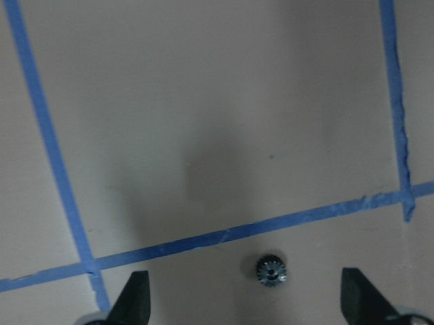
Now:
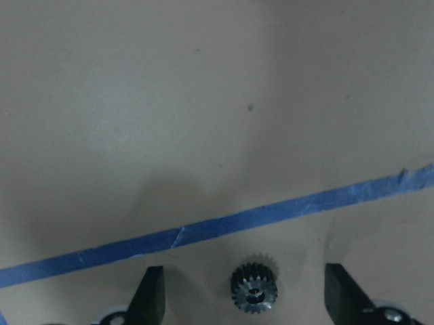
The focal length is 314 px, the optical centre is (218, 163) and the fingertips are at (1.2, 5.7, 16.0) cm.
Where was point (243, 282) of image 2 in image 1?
[265, 265]
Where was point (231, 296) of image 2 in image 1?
[257, 274]
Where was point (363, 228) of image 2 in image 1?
[340, 233]
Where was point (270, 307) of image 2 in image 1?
[282, 283]
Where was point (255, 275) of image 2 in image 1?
[272, 261]
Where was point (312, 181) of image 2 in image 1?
[308, 202]
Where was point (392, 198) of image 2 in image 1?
[358, 213]
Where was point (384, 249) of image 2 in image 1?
[355, 247]
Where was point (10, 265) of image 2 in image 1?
[116, 253]
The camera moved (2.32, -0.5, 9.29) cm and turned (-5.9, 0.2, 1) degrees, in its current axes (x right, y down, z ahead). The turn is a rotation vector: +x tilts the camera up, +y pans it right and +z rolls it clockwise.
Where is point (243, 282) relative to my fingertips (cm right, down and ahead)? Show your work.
Same point in image 1: (265, 265)
Lens distortion: small
With the camera's turn undone = (265, 265) rotated by (5.9, -0.2, -1) degrees = (264, 229)
Shift in y = 229 − 282 = -53 px
Pixels from centre = 229 − 163 = 66 px
Depth = (focal length × move down − pixels from centre × move ahead) / shift = (314 × (-0.5) − 66 × 9.29) / (-53) = (-157 − 613.14) / (-53) = -770.14 / (-53) = 14.5 cm
Right of the camera = (x − centre x) × depth / focal length = (243 − 218) × 14.5 / 314 = 1.2 cm
Down from the camera = (y − centre y) × depth / focal length = (282 − 163) × 14.5 / 314 = 5.5 cm
From the fingertips = (right, down, depth) − fingertips = (1.2, 5.5, 14.5) − (1.2, 5.7, 16.0) = (0.0, -0.2, -1.5) cm
Between the fingers? yes
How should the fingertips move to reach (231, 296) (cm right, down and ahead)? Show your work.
Same point in image 1: (257, 274)
Lens distortion: small
With the camera's turn undone = (257, 274) rotated by (5.9, -0.2, -1) degrees = (256, 238)
Shift in y = 238 − 296 = -58 px
Pixels from centre = 238 − 163 = 75 px
Depth = (focal length × move down − pixels from centre × move ahead) / shift = (314 × (-0.5) − 75 × 9.29) / (-58) = (-157 − 696.75) / (-58) = -853.75 / (-58) = 14.7 cm
Right of the camera = (x − centre x) × depth / focal length = (231 − 218) × 14.7 / 314 = 0.6 cm
Down from the camera = (y − centre y) × depth / focal length = (296 − 163) × 14.7 / 314 = 6.2 cm
From the fingertips = (right, down, depth) − fingertips = (0.6, 6.2, 14.7) − (1.2, 5.7, 16.0) = (-0.6, 0.5, -1.3) cm
Between the fingers? yes
